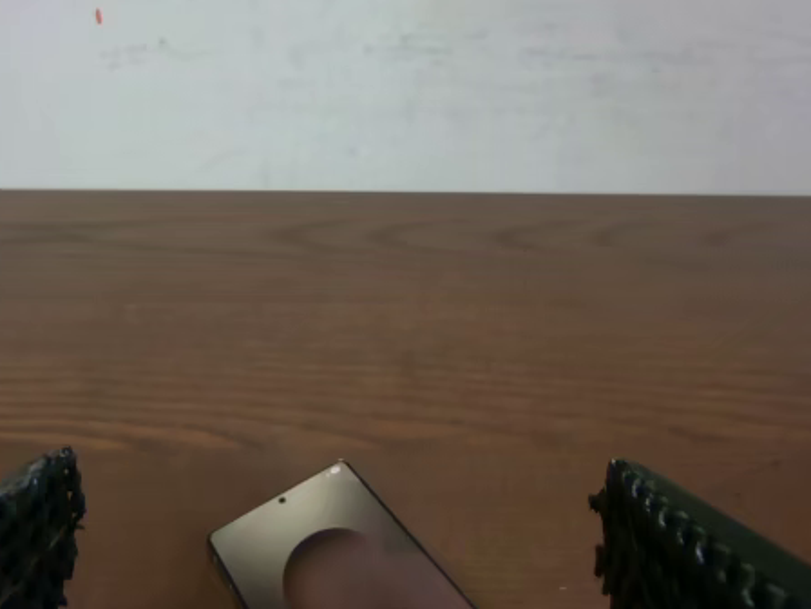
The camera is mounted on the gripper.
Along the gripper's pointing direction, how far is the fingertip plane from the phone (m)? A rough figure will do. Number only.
0.11
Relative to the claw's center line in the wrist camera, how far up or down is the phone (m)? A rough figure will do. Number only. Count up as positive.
-0.14
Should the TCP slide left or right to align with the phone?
left
